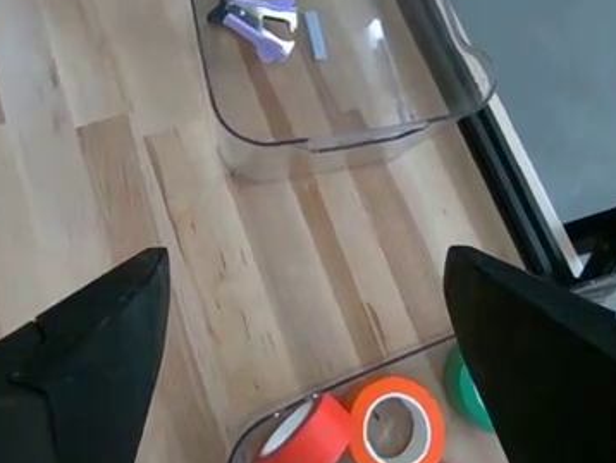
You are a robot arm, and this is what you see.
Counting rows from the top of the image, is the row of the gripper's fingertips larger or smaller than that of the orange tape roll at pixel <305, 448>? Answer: smaller
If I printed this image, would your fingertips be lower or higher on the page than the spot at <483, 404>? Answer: higher
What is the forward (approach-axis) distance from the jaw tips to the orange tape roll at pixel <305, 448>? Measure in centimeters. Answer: about 13.2 cm
